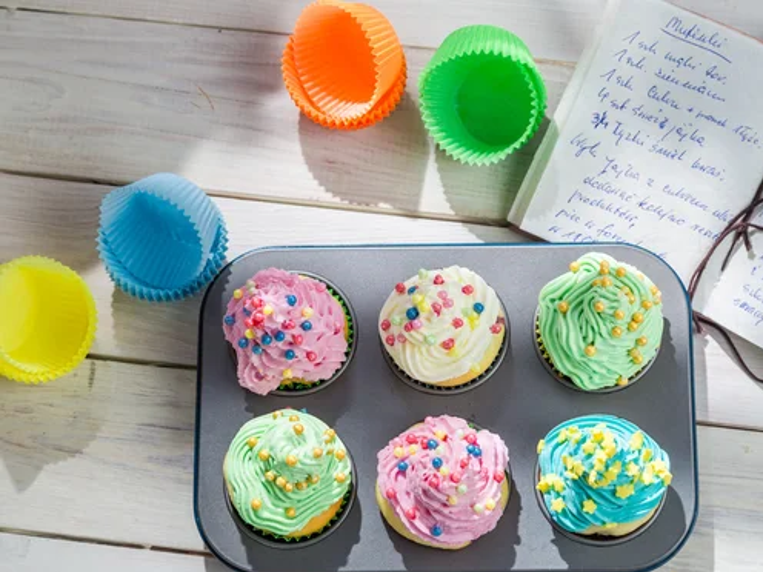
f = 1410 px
the cupcake at x=600, y=475 distance to camera (centimetres) ... 69.4
camera-to-paper cupcake liner at x=482, y=94 distance (centimetres) ... 79.3
distance between the gray muffin tin at x=485, y=405 and the pink frosted cupcake at x=443, y=482 (centimetres) ... 6.8
the blue cupcake liner at x=156, y=292 camera distance (centimetres) ... 76.4
the paper cupcake liner at x=482, y=94 ↔ the blue cupcake liner at x=156, y=292 distance (centimetres) ... 21.1
the green frosted cupcake at x=599, y=323–point x=213, y=466 distance (centimetres) ... 21.7
Distance (point x=745, y=276, the cupcake at x=600, y=475) (centimetres) ... 15.9
the green frosted cupcake at x=599, y=323 camera depth (centimetres) ... 71.4
